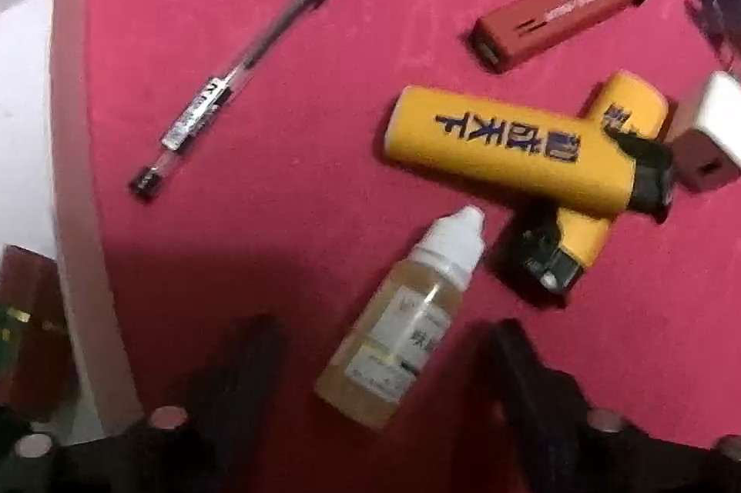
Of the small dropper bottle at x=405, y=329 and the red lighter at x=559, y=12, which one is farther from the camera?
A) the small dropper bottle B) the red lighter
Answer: B
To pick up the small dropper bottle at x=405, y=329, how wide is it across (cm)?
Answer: 2.0 centimetres.
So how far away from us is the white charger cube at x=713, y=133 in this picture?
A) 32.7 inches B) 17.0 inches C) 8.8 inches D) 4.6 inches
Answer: D
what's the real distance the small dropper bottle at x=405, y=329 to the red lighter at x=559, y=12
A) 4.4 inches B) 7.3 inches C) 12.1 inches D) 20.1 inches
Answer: A
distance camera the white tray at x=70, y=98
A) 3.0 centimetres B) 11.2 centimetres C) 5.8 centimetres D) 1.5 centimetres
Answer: B
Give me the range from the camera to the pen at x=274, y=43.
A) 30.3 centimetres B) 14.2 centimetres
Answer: B
